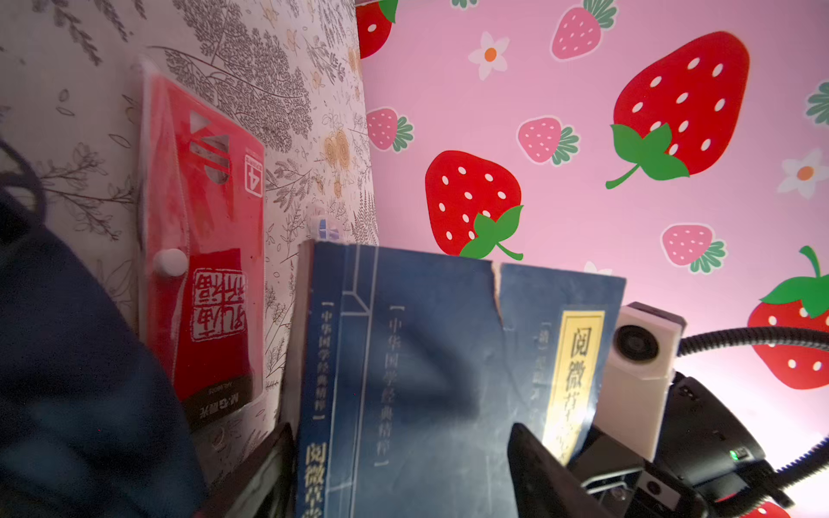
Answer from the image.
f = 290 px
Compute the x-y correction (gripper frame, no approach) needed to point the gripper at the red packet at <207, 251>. 0.104 m to the left / 0.027 m up.
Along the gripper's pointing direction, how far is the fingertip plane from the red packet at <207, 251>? 0.086 m.
